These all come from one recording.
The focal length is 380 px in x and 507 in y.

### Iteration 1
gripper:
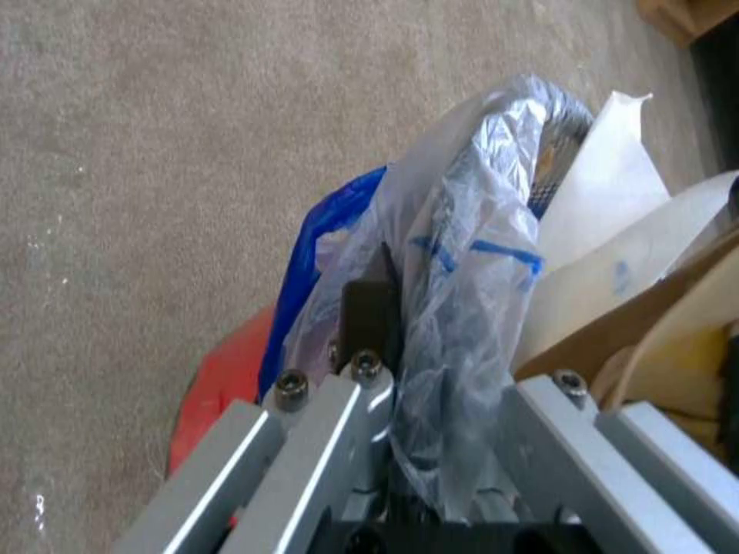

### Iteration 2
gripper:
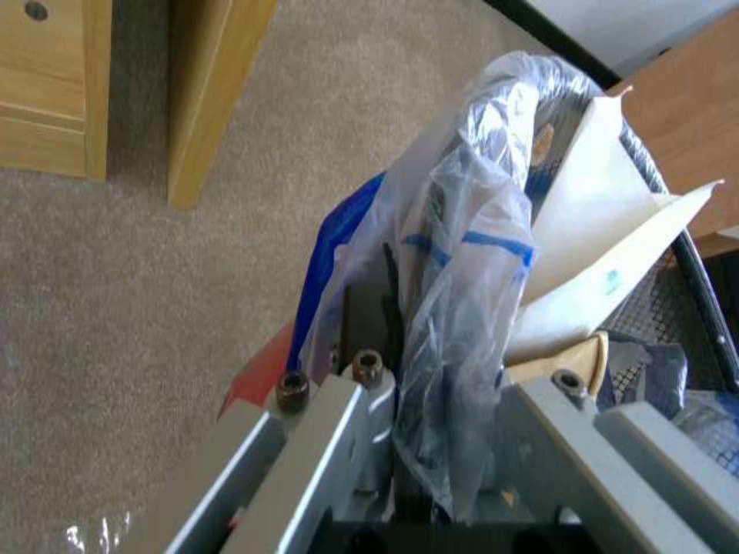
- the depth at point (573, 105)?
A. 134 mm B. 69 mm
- A
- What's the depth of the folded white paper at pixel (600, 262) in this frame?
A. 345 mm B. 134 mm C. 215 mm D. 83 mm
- B
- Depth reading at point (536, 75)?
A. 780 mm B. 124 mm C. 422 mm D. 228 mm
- B
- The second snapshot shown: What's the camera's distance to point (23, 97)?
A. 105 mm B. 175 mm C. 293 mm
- C
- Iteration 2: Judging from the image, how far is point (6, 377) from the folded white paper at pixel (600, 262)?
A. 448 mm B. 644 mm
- A
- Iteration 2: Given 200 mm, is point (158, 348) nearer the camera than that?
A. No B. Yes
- A
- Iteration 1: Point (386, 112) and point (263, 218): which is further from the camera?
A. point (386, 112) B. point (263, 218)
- A
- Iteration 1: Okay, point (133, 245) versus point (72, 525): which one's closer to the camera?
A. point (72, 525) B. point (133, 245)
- A
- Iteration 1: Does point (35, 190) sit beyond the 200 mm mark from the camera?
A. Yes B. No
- A
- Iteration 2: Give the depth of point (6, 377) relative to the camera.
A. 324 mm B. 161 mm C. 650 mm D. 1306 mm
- A
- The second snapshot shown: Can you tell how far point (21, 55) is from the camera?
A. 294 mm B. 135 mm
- A
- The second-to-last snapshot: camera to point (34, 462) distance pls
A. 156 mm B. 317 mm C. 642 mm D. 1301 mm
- B
